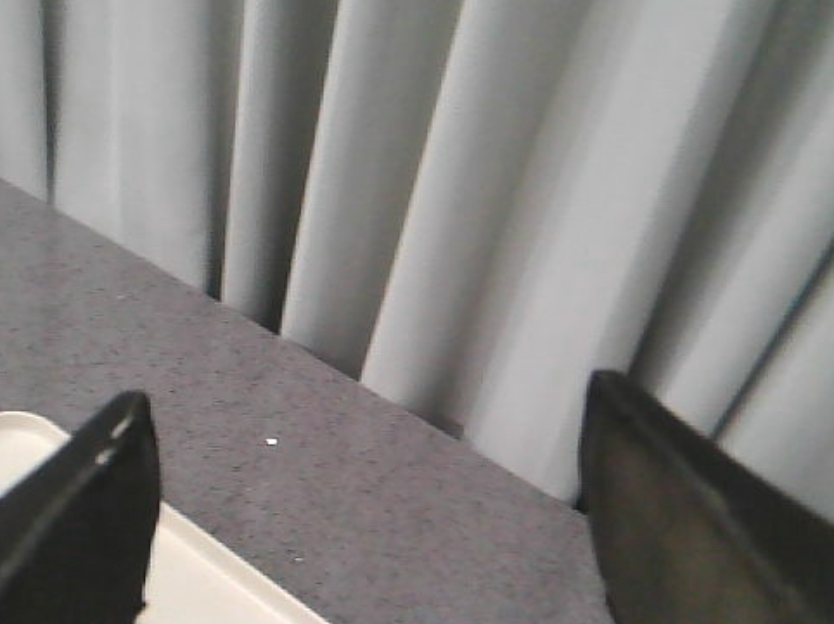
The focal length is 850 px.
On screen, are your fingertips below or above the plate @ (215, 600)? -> above
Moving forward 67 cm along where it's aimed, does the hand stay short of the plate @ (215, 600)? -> no
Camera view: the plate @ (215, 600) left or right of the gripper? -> left
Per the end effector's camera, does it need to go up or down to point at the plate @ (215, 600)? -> down
